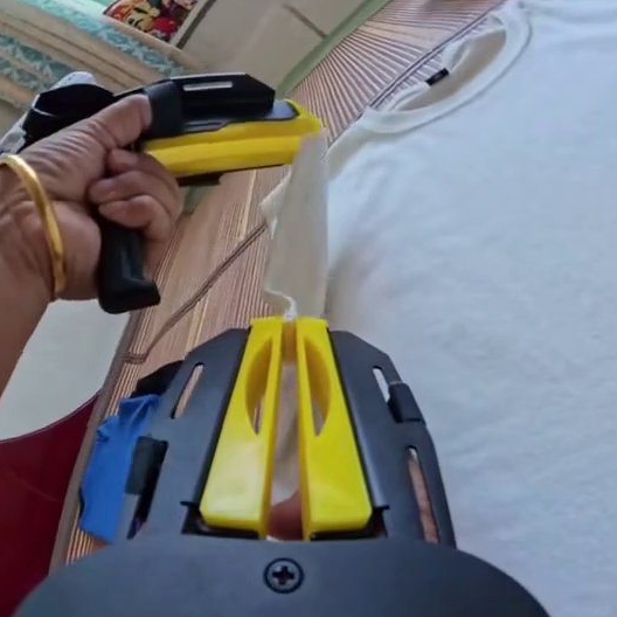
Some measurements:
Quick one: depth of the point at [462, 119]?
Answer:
24.0 cm
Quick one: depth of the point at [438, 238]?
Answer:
21.0 cm
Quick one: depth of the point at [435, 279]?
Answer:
19.9 cm
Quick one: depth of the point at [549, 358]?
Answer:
12.7 cm
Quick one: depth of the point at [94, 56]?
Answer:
97.2 cm
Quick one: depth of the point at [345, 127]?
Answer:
45.2 cm
